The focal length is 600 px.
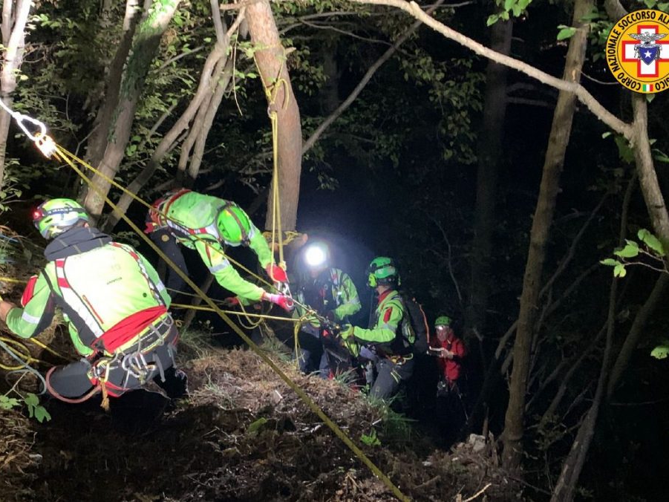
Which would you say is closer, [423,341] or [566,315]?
[423,341]

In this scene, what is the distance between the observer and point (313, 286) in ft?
24.6

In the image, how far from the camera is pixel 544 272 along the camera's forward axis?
10925mm

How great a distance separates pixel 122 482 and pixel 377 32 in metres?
8.18

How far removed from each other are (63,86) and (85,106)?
0.85m

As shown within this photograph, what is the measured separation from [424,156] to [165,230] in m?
7.98

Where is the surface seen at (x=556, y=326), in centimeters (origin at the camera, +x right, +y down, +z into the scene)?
(360, 122, 986)

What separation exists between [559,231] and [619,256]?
24.8ft

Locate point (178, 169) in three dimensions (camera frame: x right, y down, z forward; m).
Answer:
(-1.97, -1.03, 7.53)

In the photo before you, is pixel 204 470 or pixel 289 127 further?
pixel 289 127

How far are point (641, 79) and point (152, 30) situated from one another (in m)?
4.08

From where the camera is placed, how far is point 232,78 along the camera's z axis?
7.74 meters

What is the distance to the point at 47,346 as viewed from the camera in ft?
17.1

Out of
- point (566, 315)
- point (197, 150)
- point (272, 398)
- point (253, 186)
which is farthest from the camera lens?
point (253, 186)

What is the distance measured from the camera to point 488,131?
34.0 ft

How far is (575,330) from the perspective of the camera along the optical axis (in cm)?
972

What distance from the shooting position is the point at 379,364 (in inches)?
308

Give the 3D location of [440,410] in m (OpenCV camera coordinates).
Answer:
(1.62, 2.43, 9.20)

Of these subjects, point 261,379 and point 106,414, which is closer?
point 106,414

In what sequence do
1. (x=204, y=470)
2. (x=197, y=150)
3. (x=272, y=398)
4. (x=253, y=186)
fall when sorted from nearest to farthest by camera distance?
1. (x=204, y=470)
2. (x=272, y=398)
3. (x=197, y=150)
4. (x=253, y=186)

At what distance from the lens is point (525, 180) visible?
13.2 m

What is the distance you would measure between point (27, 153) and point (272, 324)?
472 centimetres

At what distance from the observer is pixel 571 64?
410 centimetres
